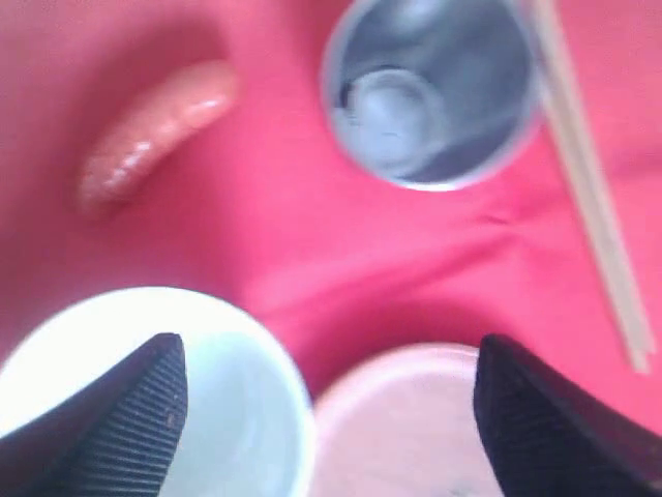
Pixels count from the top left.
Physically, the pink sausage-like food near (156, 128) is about 92 millimetres in length.
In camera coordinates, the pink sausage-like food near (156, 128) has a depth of 226 millimetres.
